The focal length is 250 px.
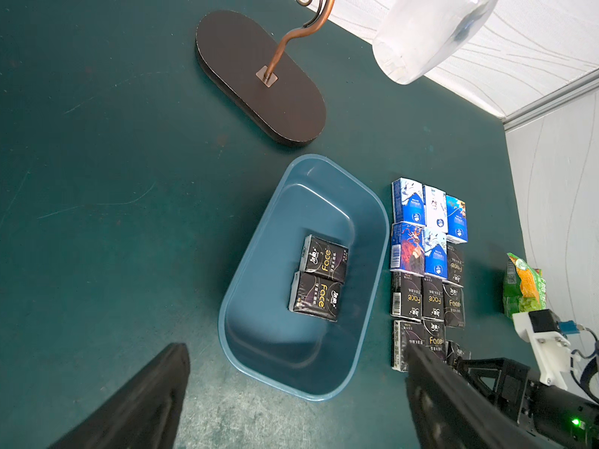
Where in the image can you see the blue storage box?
(310, 202)

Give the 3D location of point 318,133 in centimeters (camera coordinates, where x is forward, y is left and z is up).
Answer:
(37.9, -2.8, 13.0)

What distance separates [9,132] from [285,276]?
12.60 inches

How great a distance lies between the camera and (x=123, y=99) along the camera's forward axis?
292 mm

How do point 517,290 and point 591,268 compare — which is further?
point 591,268

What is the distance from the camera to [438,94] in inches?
22.13

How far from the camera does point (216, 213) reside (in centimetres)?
31.1

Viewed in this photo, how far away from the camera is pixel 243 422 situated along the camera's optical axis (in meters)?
0.281

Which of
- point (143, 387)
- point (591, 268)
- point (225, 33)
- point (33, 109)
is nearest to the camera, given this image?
point (143, 387)

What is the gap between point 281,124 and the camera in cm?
35.4

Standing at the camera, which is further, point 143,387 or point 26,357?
point 26,357

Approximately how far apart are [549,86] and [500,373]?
0.635 meters

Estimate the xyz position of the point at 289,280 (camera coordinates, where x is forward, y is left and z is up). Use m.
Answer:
(0.337, 0.014, -0.069)

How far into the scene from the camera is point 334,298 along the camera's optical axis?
1.121ft

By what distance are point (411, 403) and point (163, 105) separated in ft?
1.186

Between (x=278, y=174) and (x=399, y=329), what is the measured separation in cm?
28.1

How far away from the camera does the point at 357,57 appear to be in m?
0.473

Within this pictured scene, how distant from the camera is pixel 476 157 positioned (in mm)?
579
